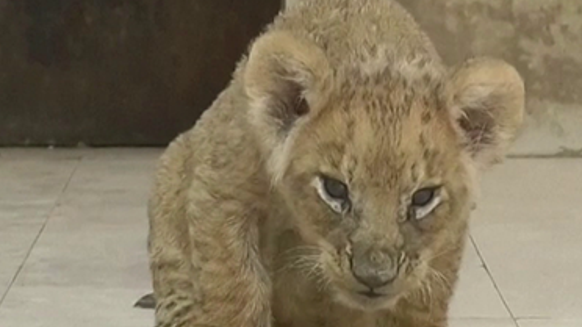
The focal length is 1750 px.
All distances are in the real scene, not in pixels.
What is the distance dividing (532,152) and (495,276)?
291 cm

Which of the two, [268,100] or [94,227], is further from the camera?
[94,227]

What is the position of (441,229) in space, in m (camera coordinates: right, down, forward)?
(0.34, 0.15, 3.95)

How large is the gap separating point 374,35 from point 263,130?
15.8 inches

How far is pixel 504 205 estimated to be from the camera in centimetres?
711

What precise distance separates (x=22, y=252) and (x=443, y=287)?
2.31m

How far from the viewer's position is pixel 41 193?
7.56m

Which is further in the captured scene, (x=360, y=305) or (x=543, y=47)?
(x=543, y=47)

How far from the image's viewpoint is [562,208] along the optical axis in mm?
6996

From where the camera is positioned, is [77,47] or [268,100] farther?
[77,47]

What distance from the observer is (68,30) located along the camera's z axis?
29.5 feet

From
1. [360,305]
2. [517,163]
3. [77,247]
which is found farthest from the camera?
[517,163]

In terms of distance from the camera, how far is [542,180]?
776 centimetres

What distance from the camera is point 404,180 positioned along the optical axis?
385cm

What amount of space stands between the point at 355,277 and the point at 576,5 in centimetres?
488

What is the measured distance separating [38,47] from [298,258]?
500 centimetres

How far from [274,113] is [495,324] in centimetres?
130

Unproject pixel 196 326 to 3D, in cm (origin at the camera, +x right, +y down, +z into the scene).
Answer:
(-23, 40, 428)

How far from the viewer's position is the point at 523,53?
8.45 metres

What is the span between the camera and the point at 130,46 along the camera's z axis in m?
9.00

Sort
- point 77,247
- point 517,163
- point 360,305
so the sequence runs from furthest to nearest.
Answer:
point 517,163
point 77,247
point 360,305

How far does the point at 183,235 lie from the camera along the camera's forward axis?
14.4 ft

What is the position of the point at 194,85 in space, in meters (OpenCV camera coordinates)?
(-0.50, -0.40, 9.02)
